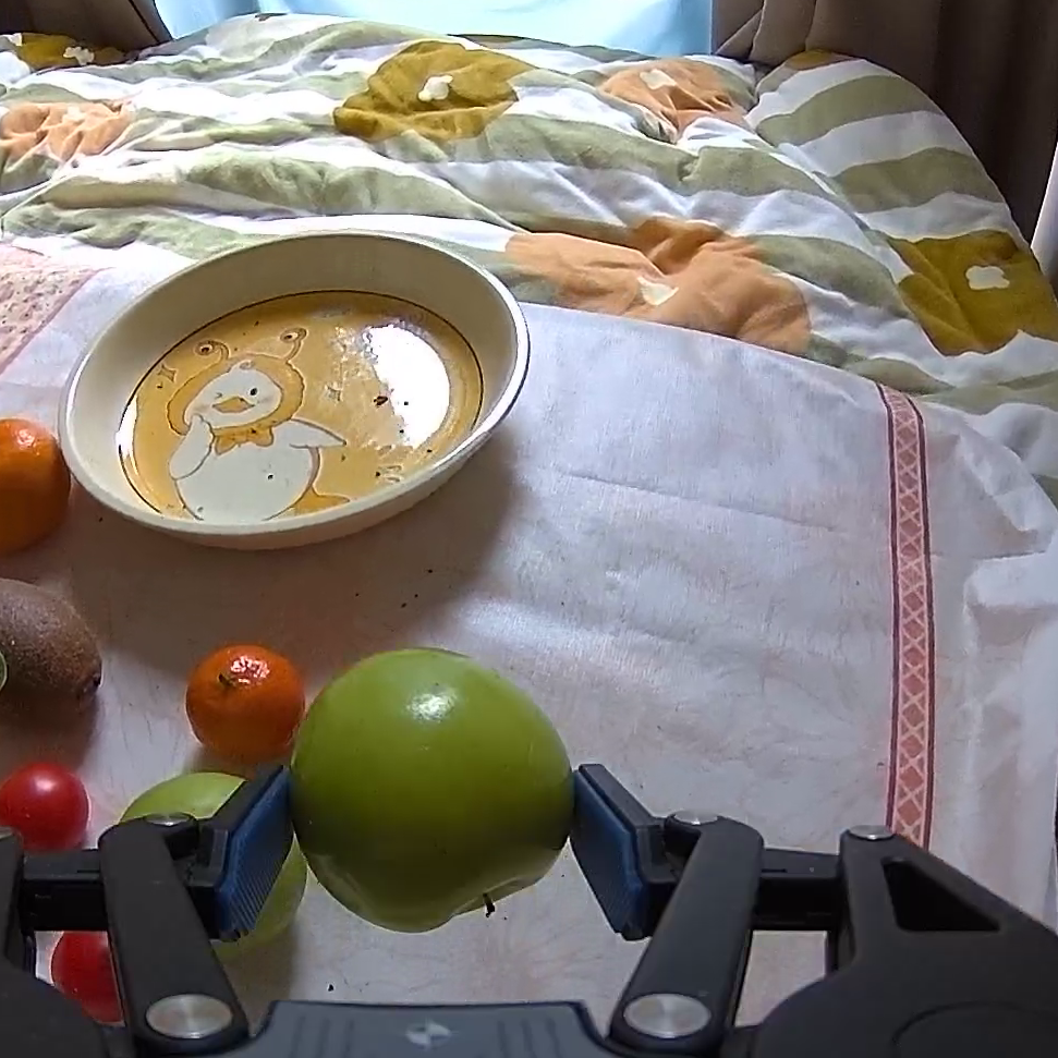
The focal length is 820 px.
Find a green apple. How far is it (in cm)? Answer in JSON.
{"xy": [427, 776], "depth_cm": 11.9}
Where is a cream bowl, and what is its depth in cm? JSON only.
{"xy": [386, 265], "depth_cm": 38.1}
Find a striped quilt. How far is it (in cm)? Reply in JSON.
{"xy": [803, 206], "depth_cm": 69.5}
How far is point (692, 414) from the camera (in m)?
0.337
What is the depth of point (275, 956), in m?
0.219
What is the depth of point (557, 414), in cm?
34.2
